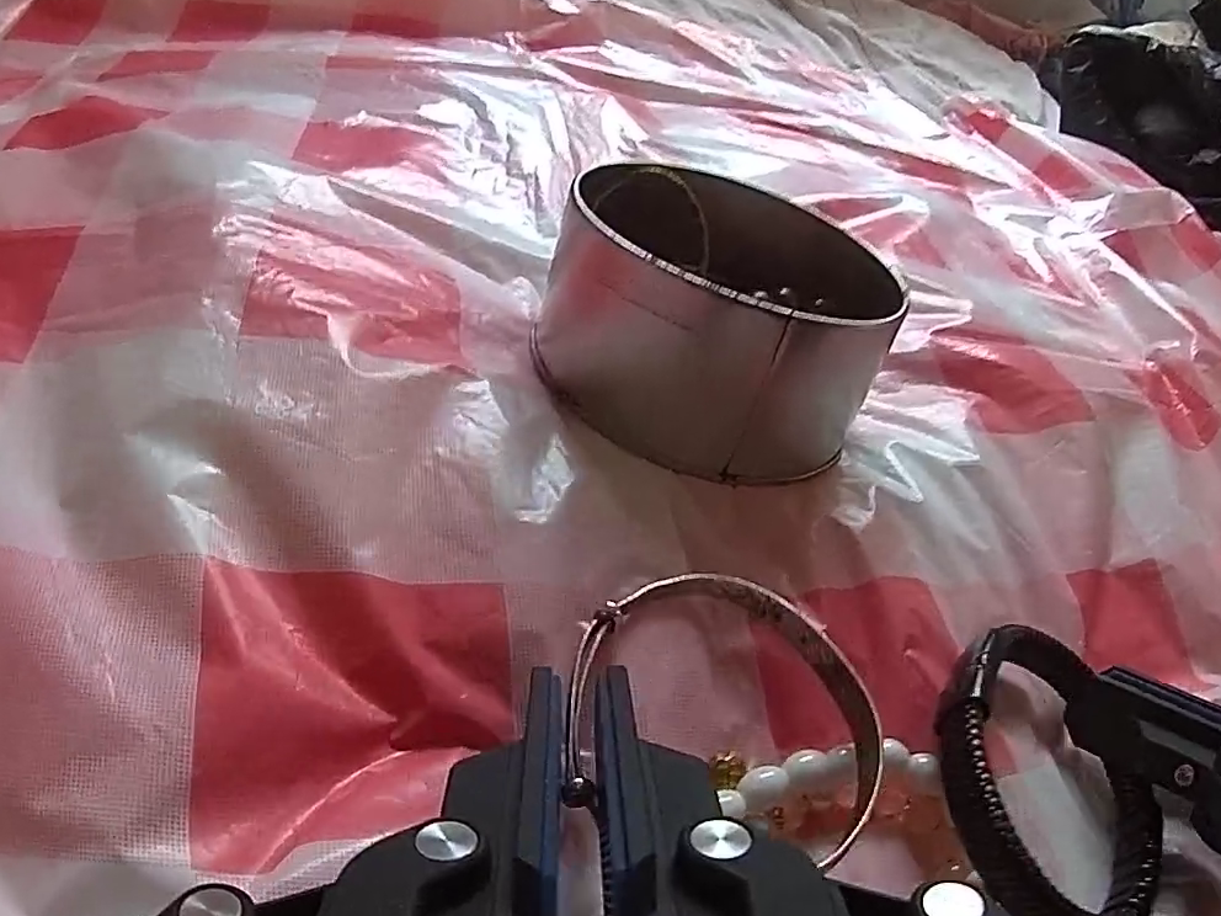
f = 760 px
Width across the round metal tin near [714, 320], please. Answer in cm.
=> Best guess: 8.8cm.
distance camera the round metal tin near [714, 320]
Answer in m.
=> Somewhere near 0.162m.
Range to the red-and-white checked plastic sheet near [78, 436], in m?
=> Roughly 0.129m from the viewpoint.
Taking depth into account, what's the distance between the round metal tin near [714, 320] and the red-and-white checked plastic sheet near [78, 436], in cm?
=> Around 13.7cm, point to point.
